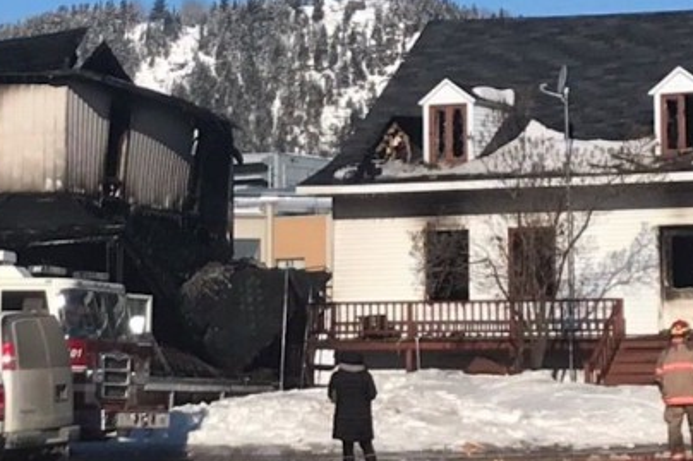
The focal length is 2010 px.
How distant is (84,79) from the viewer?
4177 cm

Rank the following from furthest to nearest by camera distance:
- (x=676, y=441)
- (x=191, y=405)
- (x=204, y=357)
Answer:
(x=204, y=357) → (x=191, y=405) → (x=676, y=441)

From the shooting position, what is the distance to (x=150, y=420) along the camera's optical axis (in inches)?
1064

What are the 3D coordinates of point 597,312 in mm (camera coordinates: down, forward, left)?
(1744, 42740, -5320)

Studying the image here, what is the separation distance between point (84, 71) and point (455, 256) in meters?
9.07

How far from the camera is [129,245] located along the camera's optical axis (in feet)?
130

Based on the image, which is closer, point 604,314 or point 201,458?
point 201,458

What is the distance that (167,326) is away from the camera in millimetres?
40406

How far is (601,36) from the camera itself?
49.1 metres

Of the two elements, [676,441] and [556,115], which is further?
[556,115]

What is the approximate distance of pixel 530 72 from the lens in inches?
1872

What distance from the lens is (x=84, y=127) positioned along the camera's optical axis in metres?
42.4

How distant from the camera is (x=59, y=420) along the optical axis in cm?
2384

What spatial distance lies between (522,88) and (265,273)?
26.4ft

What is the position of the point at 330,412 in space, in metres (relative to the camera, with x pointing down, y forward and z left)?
(2.97, 32.77, 0.27)

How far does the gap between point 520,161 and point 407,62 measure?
25.5ft

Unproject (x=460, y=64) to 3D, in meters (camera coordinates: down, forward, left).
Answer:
(-4.02, 48.61, -2.75)

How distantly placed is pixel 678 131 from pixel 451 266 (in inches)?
225

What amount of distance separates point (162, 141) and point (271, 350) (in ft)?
19.4

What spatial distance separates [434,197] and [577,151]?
3324mm

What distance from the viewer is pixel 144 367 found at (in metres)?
27.8

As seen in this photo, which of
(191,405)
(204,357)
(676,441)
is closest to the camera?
(676,441)

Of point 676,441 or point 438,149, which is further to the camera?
point 438,149
